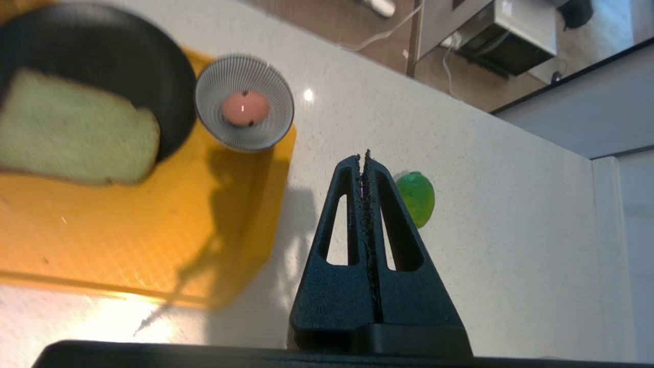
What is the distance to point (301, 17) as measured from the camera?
1432mm

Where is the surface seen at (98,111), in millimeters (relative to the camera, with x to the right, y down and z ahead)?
(-241, -80, 339)

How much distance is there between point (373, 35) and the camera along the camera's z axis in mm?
1592

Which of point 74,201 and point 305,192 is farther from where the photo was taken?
point 305,192

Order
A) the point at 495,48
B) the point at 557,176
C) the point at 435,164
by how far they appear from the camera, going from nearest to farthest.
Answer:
the point at 435,164
the point at 557,176
the point at 495,48

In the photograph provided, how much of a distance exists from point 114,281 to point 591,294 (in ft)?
2.773

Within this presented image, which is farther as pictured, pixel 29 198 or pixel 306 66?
pixel 306 66

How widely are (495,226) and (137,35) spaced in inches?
24.42

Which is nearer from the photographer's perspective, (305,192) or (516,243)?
(305,192)

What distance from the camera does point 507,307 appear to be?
0.569 meters

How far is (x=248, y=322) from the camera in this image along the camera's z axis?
1.284 ft

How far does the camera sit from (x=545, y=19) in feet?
5.895

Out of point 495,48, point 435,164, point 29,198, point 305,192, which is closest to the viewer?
point 29,198

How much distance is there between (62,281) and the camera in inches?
12.73

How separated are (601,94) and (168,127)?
0.937 meters

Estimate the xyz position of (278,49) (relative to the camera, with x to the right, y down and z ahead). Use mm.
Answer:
(-72, -200, 472)

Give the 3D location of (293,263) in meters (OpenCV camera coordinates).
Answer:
(-0.045, 0.100, 0.429)

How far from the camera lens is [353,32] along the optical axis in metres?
1.541

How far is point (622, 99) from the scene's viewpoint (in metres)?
0.720

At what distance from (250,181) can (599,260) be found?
0.746m

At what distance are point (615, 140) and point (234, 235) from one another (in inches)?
32.57

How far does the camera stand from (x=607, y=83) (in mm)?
763

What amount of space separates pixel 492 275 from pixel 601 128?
0.482 m
